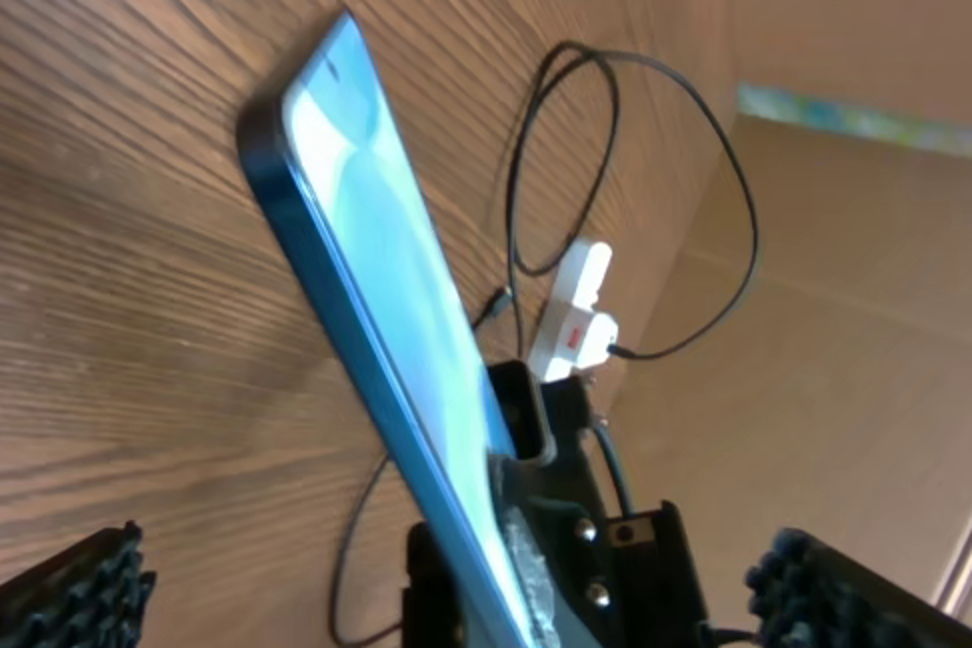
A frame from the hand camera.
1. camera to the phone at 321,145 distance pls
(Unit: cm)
9.5 centimeters
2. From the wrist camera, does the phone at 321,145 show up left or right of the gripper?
left
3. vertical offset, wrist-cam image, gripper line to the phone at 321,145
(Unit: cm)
up: 5.5 centimeters
